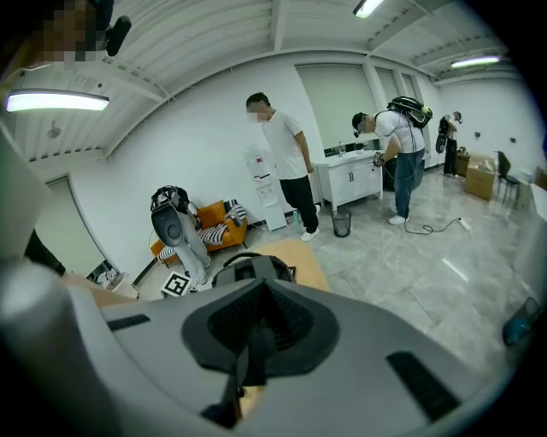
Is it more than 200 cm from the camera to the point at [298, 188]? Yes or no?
No
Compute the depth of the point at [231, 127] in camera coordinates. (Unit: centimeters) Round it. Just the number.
156
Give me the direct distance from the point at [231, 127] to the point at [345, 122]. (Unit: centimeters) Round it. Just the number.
181
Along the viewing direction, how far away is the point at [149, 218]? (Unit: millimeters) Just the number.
2020
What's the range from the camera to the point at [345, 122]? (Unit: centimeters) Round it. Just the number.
164
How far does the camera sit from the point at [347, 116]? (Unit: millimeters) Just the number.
1596
